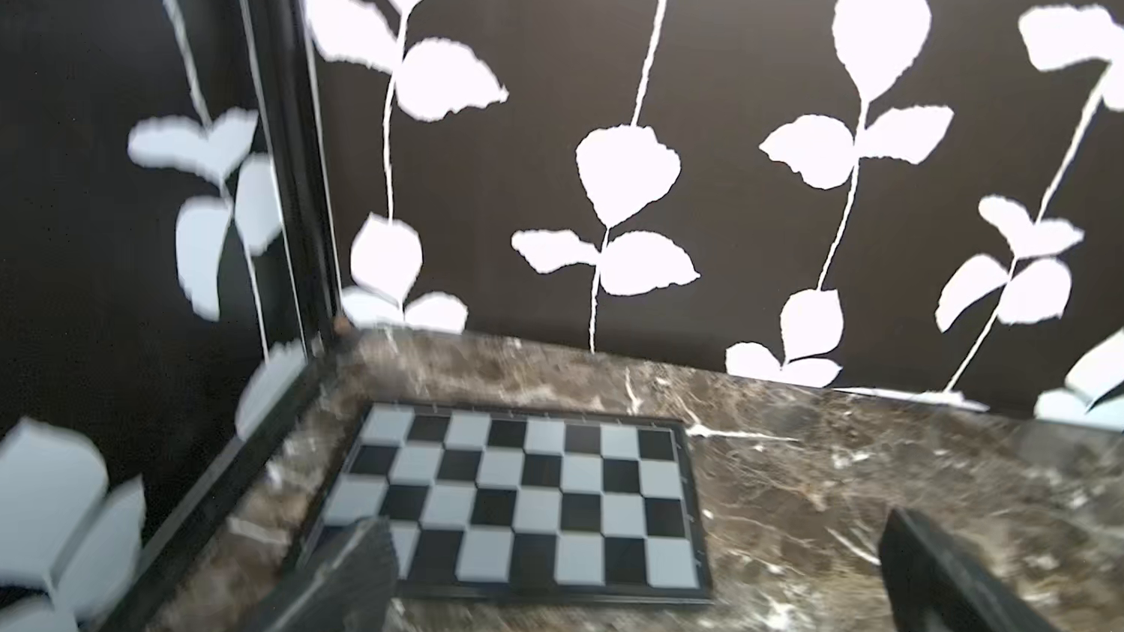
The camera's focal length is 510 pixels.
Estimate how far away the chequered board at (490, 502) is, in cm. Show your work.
Real span ≈ 26.7 cm
Edges: (327, 496), (697, 511)
Apparent span = √((697 − 327)² + (511 − 496)²) = 370 px
Distance from the camera = focal length × real span ÷ apparent span = 510 × 26.7 ÷ 370 = 36.8 cm
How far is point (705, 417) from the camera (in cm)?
51.3
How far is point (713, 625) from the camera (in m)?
0.351
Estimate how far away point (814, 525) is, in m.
0.432
